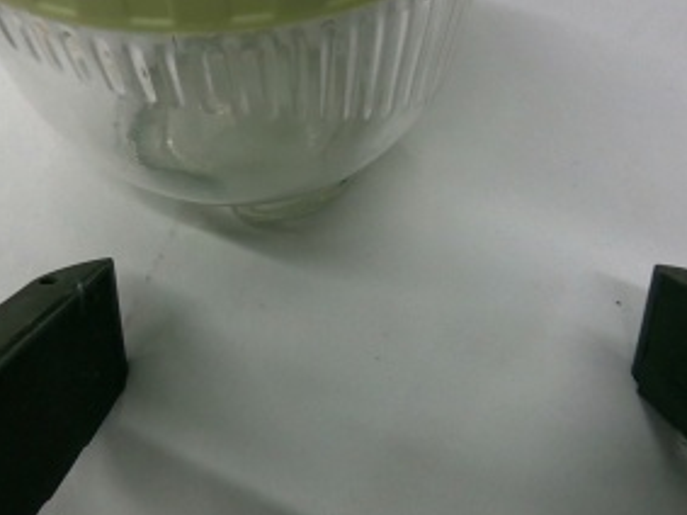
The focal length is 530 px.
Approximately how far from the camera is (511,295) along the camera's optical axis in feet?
0.356

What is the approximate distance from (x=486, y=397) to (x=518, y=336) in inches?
0.55

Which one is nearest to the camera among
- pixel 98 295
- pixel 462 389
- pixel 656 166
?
pixel 98 295

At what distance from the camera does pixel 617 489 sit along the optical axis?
95 mm

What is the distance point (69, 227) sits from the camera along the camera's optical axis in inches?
4.29

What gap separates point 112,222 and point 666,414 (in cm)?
10.8

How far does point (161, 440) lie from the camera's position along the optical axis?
0.093 meters

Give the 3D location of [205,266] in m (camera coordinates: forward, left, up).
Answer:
(0.107, 0.028, -0.002)

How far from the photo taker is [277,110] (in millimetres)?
68

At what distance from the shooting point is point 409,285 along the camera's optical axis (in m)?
0.108

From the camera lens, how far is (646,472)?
0.315ft

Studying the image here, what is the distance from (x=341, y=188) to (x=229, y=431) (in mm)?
55

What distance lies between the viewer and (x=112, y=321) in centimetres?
7.9

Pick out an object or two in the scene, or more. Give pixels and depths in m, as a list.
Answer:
- jar (217, 88): 0.062 m

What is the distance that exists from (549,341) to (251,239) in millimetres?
63

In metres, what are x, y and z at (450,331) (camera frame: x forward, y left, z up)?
(0.105, -0.021, -0.014)

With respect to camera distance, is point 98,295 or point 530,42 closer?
point 98,295

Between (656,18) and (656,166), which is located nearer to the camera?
(656,166)
